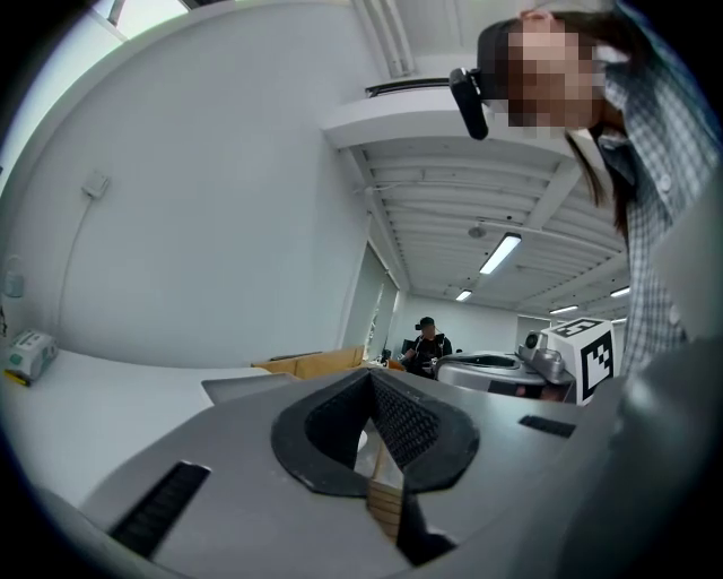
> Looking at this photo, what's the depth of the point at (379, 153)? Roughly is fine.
Maybe 140 centimeters.
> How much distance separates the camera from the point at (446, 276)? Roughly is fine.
About 403 centimeters.
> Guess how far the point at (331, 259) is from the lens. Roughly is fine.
Approximately 150 centimeters.
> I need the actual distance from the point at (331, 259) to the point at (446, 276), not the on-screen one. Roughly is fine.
My estimate is 347 centimeters.
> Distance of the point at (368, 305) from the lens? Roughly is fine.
I'd estimate 319 centimeters.
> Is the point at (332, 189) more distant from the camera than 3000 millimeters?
No
